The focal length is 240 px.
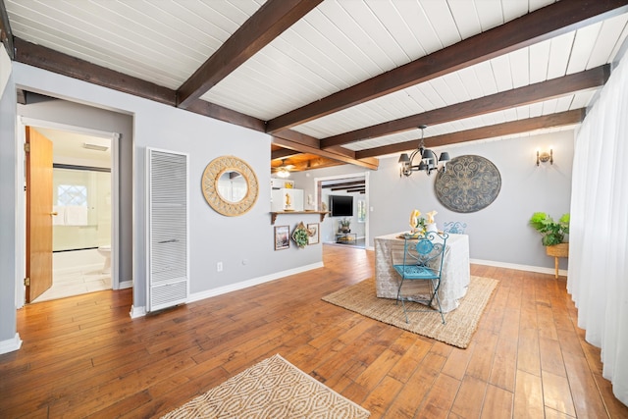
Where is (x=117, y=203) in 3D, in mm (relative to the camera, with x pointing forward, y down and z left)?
(3480, -85, 2857)

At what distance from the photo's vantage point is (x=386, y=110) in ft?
11.1

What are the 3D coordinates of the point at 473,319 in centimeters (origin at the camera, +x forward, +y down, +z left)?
(251, 115, -167)

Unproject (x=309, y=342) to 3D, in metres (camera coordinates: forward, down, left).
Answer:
(2.10, 1.17, 0.04)

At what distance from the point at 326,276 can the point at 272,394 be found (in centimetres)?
268

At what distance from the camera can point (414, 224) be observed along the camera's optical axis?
3207 mm

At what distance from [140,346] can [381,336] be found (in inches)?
82.4

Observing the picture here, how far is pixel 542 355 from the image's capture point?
1.91 m

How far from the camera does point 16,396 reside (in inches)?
58.1

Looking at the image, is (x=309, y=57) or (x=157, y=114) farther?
(x=157, y=114)

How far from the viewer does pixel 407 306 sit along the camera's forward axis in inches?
112

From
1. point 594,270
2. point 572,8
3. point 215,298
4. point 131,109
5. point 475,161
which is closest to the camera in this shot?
point 572,8

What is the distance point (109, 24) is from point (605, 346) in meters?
4.24

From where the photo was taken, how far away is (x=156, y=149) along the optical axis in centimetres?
259

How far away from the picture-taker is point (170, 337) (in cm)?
219

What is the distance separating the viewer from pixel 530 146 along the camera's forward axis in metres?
4.40

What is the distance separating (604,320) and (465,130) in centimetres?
339

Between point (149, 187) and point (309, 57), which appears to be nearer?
point (309, 57)

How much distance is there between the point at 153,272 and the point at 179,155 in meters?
1.34

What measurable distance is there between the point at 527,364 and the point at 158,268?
3.48 meters

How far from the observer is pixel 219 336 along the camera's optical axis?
7.27 ft

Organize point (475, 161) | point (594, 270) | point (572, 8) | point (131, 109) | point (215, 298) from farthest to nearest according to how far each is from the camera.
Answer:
point (475, 161) → point (215, 298) → point (131, 109) → point (594, 270) → point (572, 8)

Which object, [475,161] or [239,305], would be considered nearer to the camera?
[239,305]
